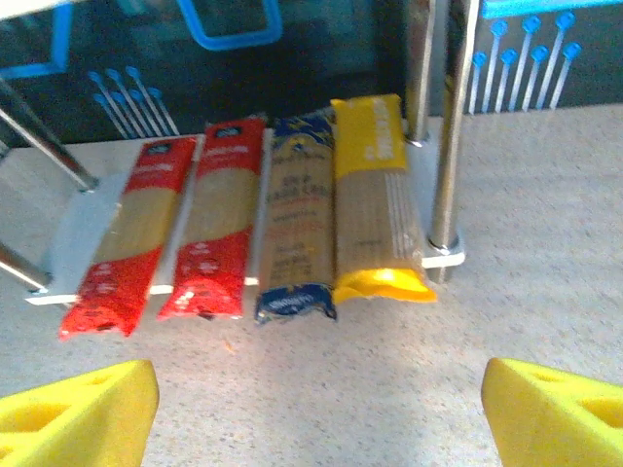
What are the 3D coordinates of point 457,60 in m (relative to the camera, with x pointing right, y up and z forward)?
(0.084, 0.104, 0.222)

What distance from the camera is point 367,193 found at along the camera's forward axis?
39.4 centimetres

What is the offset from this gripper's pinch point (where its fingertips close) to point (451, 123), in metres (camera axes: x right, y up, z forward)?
(0.092, 0.112, 0.164)

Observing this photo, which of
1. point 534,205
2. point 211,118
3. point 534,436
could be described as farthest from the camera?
point 211,118

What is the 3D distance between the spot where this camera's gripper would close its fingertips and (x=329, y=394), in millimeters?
305

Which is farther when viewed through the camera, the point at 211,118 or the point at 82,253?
the point at 211,118

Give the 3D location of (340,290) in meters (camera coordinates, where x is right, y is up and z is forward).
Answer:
(0.024, -0.047, 0.341)

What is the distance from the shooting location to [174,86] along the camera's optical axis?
61.2 cm

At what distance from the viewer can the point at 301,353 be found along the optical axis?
1.322 ft

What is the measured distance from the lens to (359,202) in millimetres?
388

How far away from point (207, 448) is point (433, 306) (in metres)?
0.267

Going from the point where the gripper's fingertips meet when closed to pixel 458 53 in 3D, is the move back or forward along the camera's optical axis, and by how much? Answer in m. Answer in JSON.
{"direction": "forward", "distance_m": 0.125}

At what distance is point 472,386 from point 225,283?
0.250m

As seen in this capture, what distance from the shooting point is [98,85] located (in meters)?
0.632

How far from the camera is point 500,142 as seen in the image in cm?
52.6

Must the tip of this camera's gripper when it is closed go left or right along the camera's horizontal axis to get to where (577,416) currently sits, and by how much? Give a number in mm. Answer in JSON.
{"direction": "right", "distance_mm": 42}

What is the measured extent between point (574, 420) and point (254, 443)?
355 millimetres

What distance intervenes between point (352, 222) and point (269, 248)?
8.7 cm

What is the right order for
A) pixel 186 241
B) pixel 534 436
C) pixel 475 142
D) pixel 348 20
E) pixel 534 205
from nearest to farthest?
pixel 534 436, pixel 186 241, pixel 534 205, pixel 348 20, pixel 475 142

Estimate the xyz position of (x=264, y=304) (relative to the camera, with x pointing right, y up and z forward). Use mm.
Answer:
(-44, -60, 345)

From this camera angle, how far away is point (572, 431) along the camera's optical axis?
6.2 centimetres

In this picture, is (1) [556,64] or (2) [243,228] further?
(1) [556,64]

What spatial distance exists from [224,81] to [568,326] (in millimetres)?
555

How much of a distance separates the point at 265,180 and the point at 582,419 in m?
0.431

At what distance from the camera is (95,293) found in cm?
37.7

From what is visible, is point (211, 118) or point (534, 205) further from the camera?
point (211, 118)

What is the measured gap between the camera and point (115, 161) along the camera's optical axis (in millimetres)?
682
